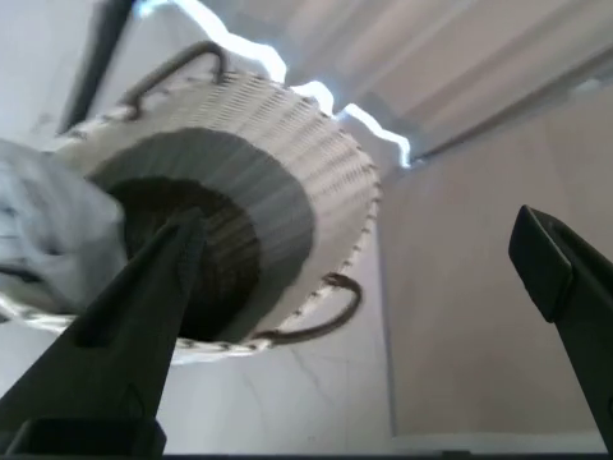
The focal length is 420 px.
> Is the spot at pixel <570, 61> farther from the camera than the spot at pixel <249, 410>, or is it the other way around? Reply in plain English.
Probably the spot at pixel <570, 61>.
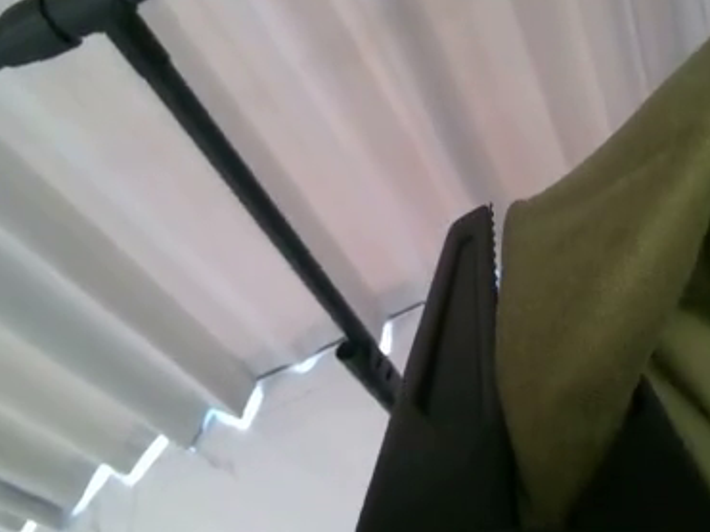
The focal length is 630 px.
> Is the spot at pixel <94, 477> farther from the camera than the spot at pixel <532, 110>, or is it the other way around? Reply in plain English.
Probably the spot at pixel <94, 477>.
